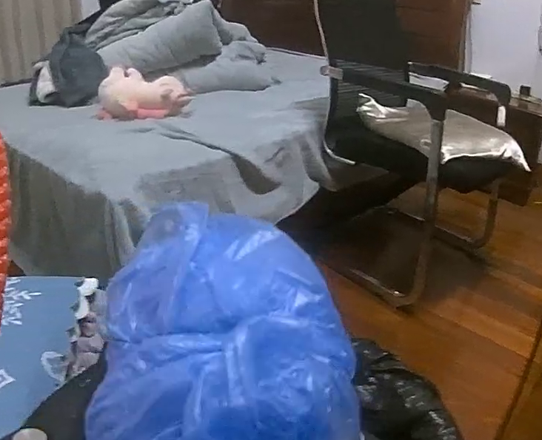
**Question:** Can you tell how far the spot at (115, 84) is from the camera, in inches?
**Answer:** 51.9 inches

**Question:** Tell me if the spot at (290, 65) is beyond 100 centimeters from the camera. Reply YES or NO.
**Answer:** YES

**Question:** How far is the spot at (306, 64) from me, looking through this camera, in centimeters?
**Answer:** 230.1 centimeters

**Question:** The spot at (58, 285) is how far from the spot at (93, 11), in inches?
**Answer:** 118.7 inches

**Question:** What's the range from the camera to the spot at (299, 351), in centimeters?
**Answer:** 7.6 centimeters

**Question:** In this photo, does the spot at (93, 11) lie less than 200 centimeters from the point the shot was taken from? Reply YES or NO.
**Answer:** NO

